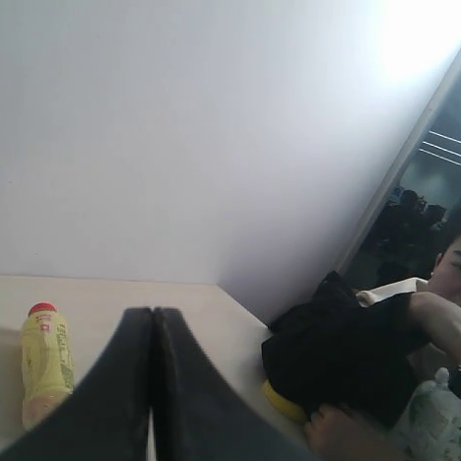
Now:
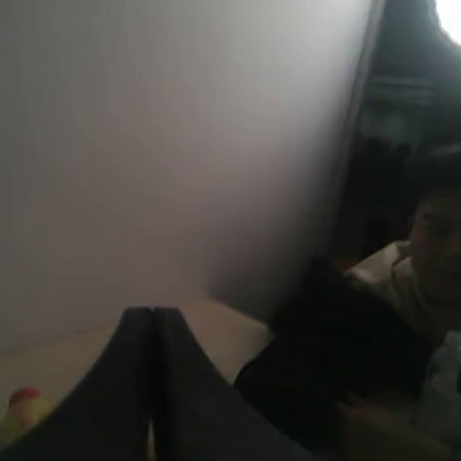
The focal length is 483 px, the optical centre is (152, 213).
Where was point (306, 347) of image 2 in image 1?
[311, 342]
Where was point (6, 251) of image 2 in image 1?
[64, 178]
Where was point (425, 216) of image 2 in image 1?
[457, 252]
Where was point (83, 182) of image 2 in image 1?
[146, 137]
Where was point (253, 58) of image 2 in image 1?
[330, 70]
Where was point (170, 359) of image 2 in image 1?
on the gripper
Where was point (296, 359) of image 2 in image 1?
[299, 349]
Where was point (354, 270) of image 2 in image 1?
[367, 293]
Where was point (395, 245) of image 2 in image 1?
[414, 280]
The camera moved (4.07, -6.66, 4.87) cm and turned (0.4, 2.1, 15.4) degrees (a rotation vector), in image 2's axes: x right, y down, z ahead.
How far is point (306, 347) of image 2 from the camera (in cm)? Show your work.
Match in image 1: (311, 342)
Lens distortion: small
With the camera's turn undone = (311, 342) rotated by (-0.4, -2.1, -15.4) degrees = (321, 300)
Parallax in y = 300 − 347 = -47 px
Pixels from centre = 300 − 213 = 87 px
Depth = (focal length × move down − pixels from centre × move ahead) ÷ parallax = (483 × (-6.66) − 87 × 4.87) ÷ (-47) = (-3216.78 − 423.69) ÷ (-47) = -3640.47 ÷ (-47) = 77.5 cm
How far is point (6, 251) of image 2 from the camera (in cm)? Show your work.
Match in image 1: (64, 178)
Lens distortion: small
With the camera's turn undone = (64, 178) rotated by (-0.4, -2.1, -15.4) degrees = (40, 208)
Parallax in y = 208 − 251 = -43 px
Pixels from centre = 208 − 213 = -5 px
Depth = (focal length × move down − pixels from centre × move ahead) ÷ parallax = (483 × (-6.66) − (-5) × 4.87) ÷ (-43) = (-3216.78 − (-24.35)) ÷ (-43) = -3192.43 ÷ (-43) = 74.2 cm
